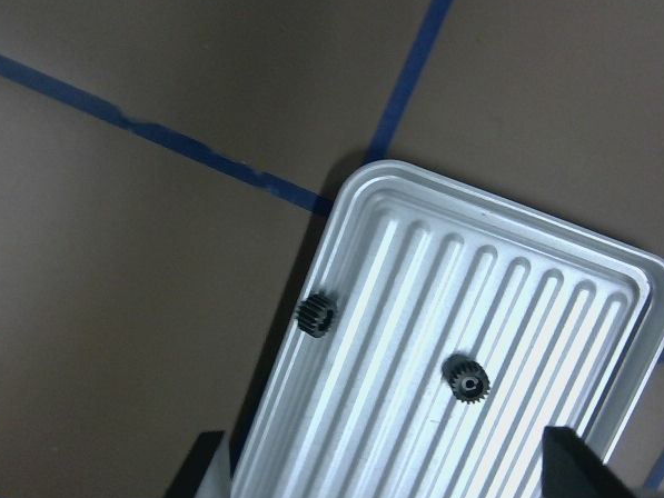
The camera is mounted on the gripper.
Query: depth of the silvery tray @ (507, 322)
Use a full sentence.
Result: The distance from the camera to the silvery tray @ (507, 322) is 295 mm.
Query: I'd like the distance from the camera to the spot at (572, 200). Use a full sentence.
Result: Along the camera's viewing axis, the spot at (572, 200) is 286 mm out.
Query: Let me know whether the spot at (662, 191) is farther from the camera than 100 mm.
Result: Yep
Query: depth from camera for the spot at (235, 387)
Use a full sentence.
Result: Relative to the camera, the spot at (235, 387) sits at a depth of 303 mm.
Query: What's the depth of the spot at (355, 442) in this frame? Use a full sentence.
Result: The camera sees the spot at (355, 442) at a depth of 306 mm.
